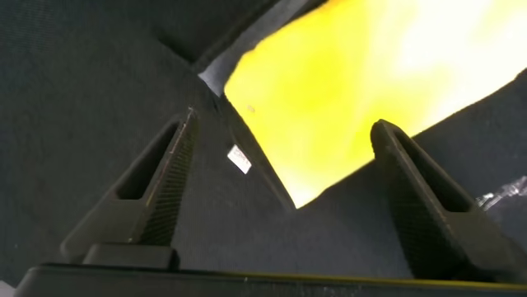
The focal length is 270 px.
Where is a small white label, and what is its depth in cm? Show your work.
Pixel: (239, 158)
Edge pixels: (230, 150), (249, 168)
Size in the image = sqrt((249 - 230)^2 + (168 - 150)^2) = 26 px
Actual size ≈ 2.4 cm
Distance = focal length * actual size / size in the image = 270 * 2.4 / 26 = 24.9 cm
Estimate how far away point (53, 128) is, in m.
0.23
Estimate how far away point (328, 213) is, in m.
0.25
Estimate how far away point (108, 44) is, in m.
0.21
